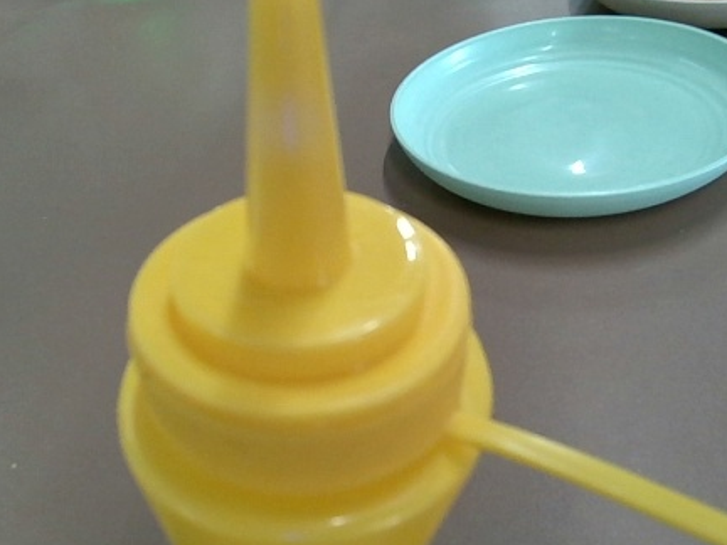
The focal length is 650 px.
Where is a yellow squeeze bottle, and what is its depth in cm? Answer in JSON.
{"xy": [308, 357], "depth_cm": 6.7}
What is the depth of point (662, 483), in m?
0.22
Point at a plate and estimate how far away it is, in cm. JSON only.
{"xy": [578, 115], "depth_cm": 37.1}
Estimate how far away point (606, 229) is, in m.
0.31
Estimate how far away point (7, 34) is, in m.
0.64
